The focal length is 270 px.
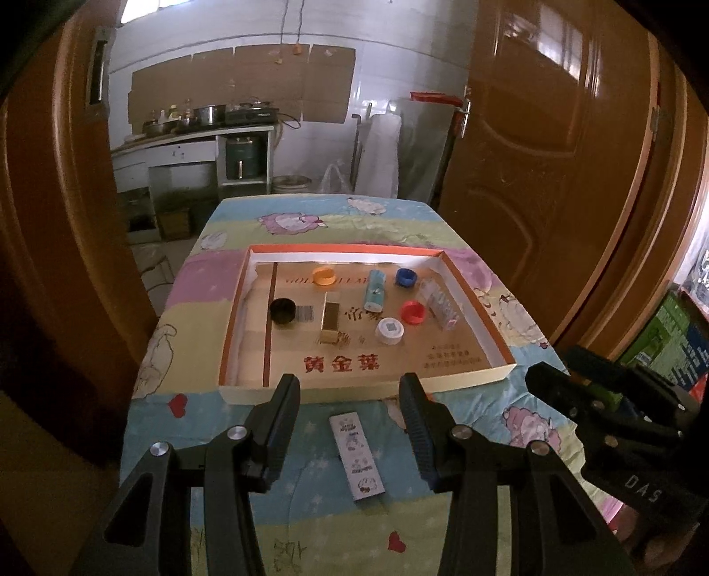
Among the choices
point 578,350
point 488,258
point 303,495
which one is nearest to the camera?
point 578,350

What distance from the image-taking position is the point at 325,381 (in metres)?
0.253

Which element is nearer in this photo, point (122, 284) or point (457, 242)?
point (122, 284)

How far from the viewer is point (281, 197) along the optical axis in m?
0.600

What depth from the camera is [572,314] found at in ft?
1.696

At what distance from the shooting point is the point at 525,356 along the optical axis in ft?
1.015

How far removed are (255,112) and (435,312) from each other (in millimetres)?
1571

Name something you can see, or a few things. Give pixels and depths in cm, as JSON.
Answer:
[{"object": "white flat pack", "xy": [356, 456], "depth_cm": 19.5}, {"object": "gold box", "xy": [330, 317], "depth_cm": 28.9}]

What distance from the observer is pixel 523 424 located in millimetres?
234

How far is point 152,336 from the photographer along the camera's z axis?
9.96 inches

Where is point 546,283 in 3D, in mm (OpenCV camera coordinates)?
(515, -70, 585)

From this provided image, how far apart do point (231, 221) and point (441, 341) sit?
17.40 inches

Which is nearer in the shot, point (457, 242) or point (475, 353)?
point (475, 353)

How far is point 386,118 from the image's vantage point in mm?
1175

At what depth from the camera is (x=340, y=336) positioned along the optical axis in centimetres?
29.6

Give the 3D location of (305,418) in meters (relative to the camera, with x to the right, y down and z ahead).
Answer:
(-0.041, 0.095, 0.223)

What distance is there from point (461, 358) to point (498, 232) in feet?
2.223

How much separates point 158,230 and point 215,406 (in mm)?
1877
